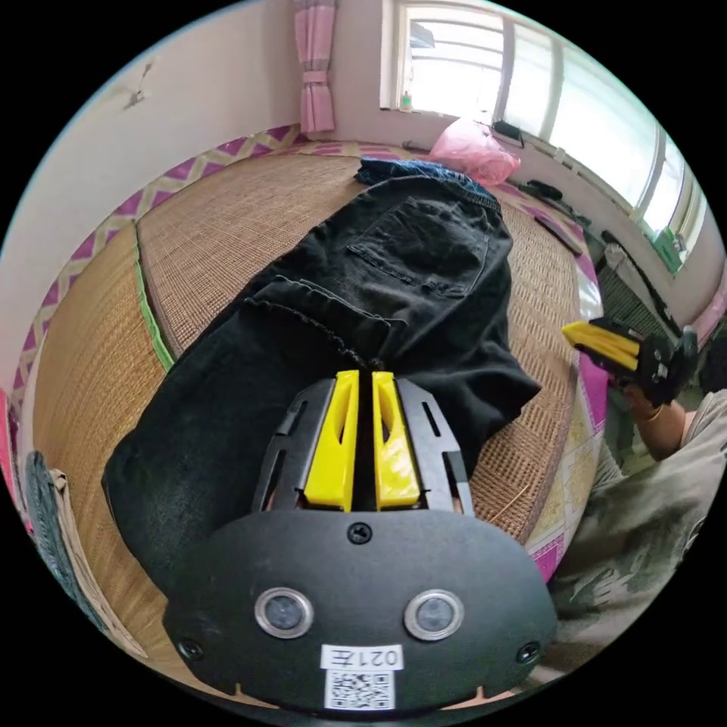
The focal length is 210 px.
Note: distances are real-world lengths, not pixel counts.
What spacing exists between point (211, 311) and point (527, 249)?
2.138 feet

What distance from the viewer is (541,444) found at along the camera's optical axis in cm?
19.3

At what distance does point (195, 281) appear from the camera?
0.938 feet

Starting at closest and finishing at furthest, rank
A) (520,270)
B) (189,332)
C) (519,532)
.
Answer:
(519,532)
(189,332)
(520,270)

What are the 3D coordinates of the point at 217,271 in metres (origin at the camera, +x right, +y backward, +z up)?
(-0.256, -0.293, 0.168)

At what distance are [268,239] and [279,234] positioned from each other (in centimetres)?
2.4

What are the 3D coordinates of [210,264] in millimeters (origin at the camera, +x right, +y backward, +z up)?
(-287, -305, 193)

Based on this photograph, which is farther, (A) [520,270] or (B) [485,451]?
(A) [520,270]

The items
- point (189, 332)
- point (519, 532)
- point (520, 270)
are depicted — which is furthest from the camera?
point (520, 270)

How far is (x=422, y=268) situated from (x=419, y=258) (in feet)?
0.055

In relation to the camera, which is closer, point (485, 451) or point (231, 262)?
point (485, 451)

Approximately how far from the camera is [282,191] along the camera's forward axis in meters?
0.465

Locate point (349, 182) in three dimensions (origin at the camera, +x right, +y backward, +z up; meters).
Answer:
(-0.049, -0.479, 0.543)

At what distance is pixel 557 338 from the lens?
0.264 metres

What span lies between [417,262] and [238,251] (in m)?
0.321

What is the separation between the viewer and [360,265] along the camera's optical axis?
257 millimetres

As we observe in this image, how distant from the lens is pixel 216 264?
0.303 m

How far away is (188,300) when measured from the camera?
0.265 m

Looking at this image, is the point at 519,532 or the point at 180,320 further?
the point at 180,320

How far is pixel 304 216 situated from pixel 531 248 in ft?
1.778

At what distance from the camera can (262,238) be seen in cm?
33.3

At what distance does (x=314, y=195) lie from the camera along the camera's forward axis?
43.0 cm

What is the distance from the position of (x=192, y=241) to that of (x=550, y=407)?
2.534ft
